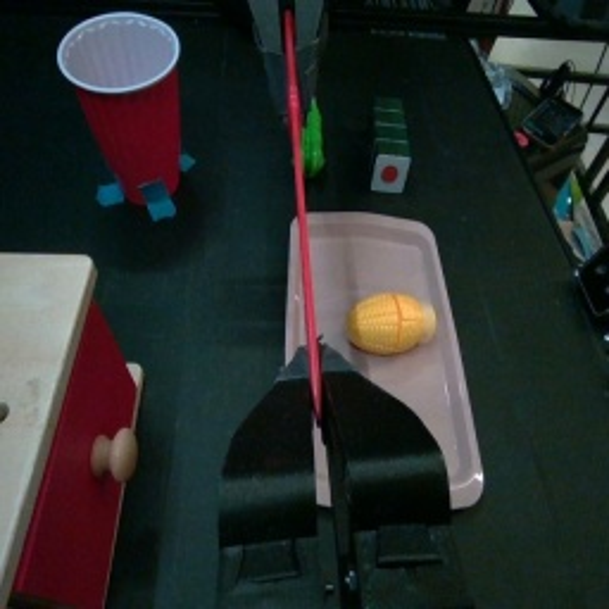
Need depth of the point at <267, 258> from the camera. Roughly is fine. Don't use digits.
thirty-seven centimetres
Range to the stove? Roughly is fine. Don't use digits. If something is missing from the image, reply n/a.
n/a
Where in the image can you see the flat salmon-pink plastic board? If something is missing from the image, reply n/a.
<453, 381>
